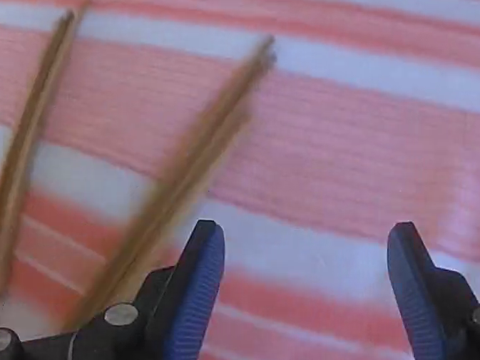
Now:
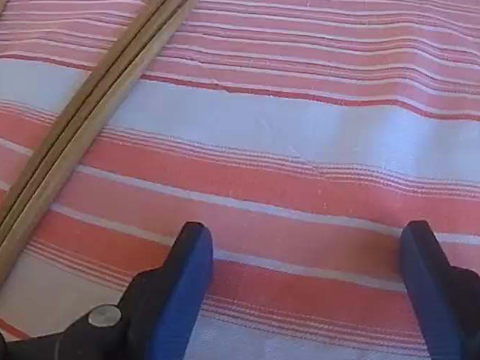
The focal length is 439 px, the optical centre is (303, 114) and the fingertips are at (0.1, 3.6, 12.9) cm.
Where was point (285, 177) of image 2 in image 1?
[337, 312]
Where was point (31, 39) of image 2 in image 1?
[88, 128]
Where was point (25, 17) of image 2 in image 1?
[80, 99]
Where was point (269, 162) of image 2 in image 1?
[324, 297]
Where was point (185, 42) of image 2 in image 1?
[245, 159]
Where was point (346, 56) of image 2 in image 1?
[394, 190]
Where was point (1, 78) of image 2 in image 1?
[61, 169]
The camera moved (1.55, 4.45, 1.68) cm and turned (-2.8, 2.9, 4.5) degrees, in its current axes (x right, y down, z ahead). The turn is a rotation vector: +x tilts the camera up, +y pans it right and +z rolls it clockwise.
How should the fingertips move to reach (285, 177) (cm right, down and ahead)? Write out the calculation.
Match in image 1: (337, 312)
Lens distortion: too large to triangulate
Depth ≈ 13.7 cm
Right of the camera = (x − centre x) × depth ÷ focal length = (285 − 303) × 13.7 ÷ 439 = -0.6 cm
Down from the camera = (y − centre y) × depth ÷ focal length = (177 − 114) × 13.7 ÷ 439 = 2.0 cm
Offset = (right, down, depth) − fingertips = (-0.6, 2.0, 13.7) − (0.1, 3.6, 12.9) = (-0.7, -1.6, 0.8) cm
Between the fingers? maybe
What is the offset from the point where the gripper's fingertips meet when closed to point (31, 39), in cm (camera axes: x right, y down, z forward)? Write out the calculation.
Match in image 1: (88, 128)
Lens distortion: too large to triangulate
Depth ≈ 18.8 cm
Right of the camera ≈ -13.8 cm
Down from the camera ≈ -3.8 cm
Offset = (right, down, depth) − fingertips = (-13.8, -3.8, 18.8) − (0.1, 3.6, 12.9) = (-13.9, -7.4, 5.9) cm
Between the fingers? no
